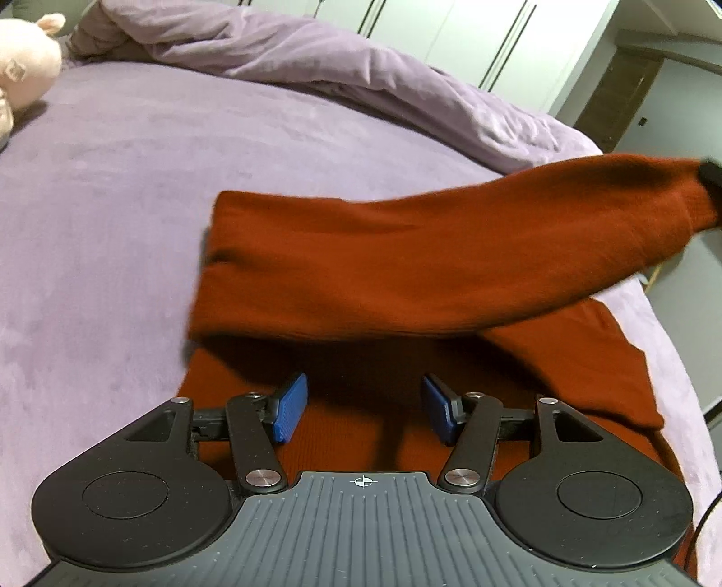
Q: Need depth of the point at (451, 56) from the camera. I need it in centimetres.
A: 157.9
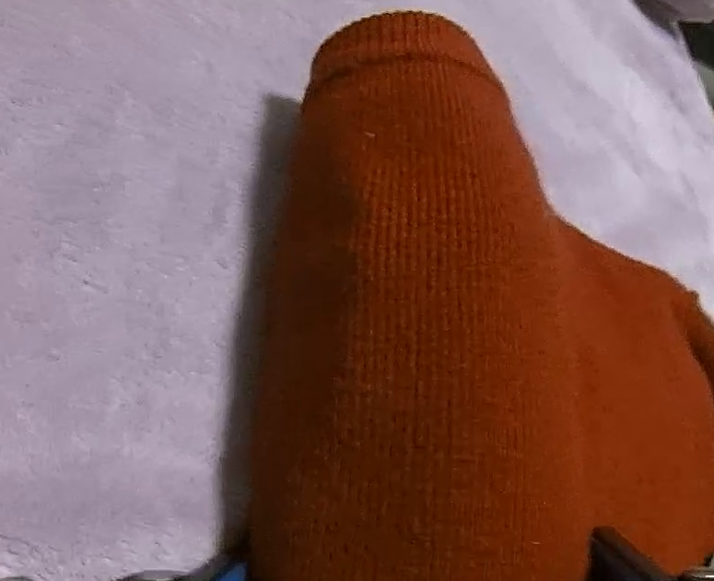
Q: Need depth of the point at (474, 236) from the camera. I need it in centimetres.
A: 13.2
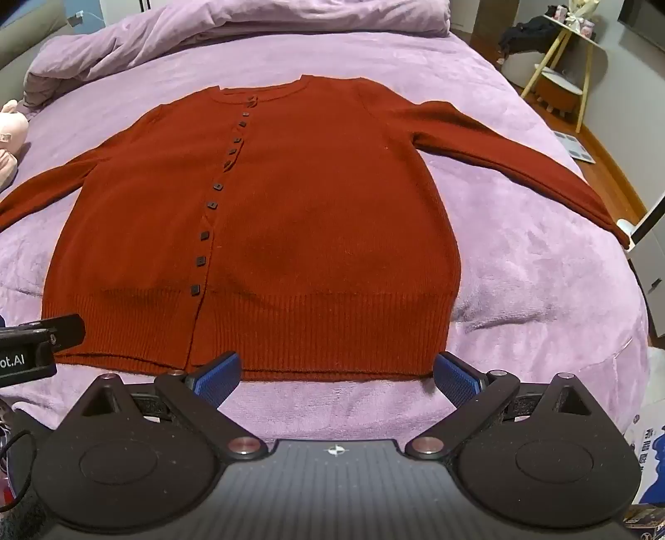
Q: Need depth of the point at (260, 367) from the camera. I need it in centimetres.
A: 24.0
